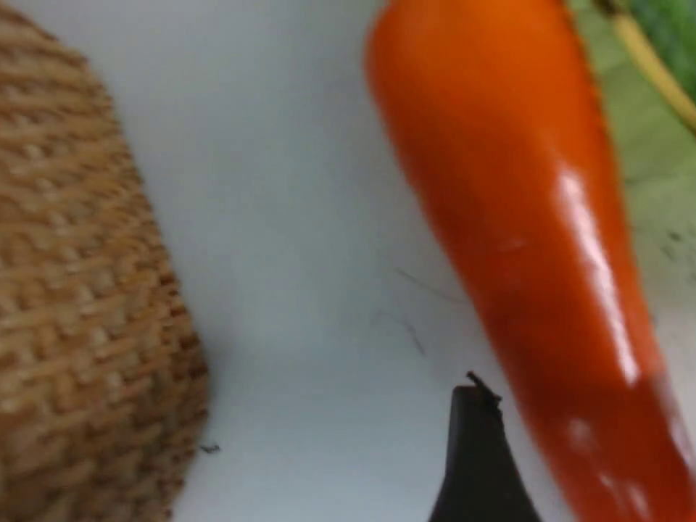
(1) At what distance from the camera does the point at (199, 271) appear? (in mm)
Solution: 153 millimeters.
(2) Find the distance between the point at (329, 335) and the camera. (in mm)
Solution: 152 millimeters.
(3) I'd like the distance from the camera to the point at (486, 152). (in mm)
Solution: 115 millimeters.
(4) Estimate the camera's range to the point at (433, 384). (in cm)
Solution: 14.7 centimeters.
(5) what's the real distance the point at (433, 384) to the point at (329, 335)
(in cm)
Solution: 2.6 centimeters.
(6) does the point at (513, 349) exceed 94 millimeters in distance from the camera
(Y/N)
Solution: Y.
